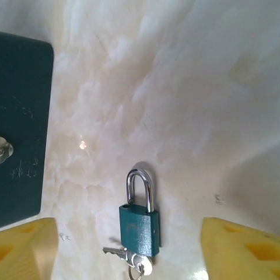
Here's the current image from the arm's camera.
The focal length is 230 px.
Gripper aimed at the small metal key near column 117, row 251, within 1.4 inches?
no
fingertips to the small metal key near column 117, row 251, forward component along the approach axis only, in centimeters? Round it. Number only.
4
